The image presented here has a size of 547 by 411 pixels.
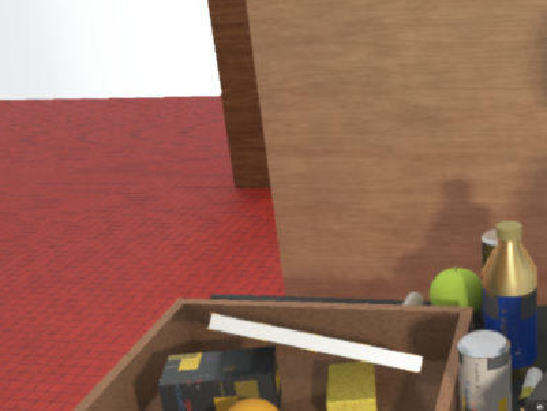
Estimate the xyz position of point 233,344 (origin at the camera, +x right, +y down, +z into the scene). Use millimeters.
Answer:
(-53, 188, 1134)

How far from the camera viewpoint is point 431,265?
4.824 feet

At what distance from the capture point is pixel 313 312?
3.530ft

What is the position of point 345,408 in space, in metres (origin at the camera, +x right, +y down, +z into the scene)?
(0.082, 0.232, 0.939)

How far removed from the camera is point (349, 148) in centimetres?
144.5

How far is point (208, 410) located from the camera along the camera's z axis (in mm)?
952

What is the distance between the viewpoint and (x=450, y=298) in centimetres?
110.7

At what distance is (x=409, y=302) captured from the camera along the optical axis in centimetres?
115.6

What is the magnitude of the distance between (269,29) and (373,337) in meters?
0.60

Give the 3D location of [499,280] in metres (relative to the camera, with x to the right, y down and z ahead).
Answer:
(0.263, 0.087, 0.945)

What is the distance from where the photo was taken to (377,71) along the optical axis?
1.38 metres

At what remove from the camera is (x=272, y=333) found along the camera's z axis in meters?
0.88

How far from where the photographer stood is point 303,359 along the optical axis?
1.09 m
